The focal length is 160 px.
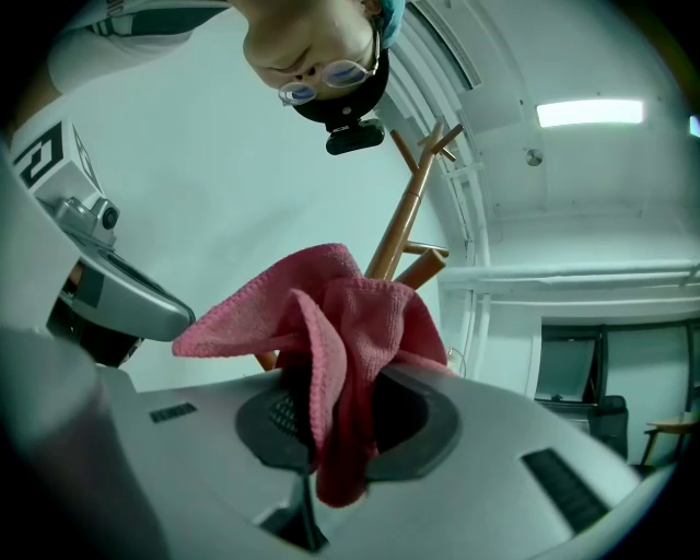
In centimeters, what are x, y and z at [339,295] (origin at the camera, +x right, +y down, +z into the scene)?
(-0.6, 1.0, 9.7)

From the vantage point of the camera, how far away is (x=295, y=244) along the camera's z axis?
0.64 m

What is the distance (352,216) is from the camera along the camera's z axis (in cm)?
85.9

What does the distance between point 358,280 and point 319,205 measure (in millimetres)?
715

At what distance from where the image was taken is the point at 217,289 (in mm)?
444

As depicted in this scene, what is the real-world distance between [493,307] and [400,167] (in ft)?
6.51

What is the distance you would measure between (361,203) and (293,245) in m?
0.50

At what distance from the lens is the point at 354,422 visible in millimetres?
82

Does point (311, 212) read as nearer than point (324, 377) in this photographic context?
No

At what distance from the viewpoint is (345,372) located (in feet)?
0.28

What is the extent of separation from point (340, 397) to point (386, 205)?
46.98 inches

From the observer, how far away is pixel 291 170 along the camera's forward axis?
0.60m

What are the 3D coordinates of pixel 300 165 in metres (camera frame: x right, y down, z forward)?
(-0.219, -0.503, 0.628)

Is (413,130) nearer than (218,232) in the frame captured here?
No

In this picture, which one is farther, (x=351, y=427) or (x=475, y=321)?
(x=475, y=321)

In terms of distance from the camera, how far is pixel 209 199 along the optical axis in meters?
0.41

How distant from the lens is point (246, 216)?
0.50 m
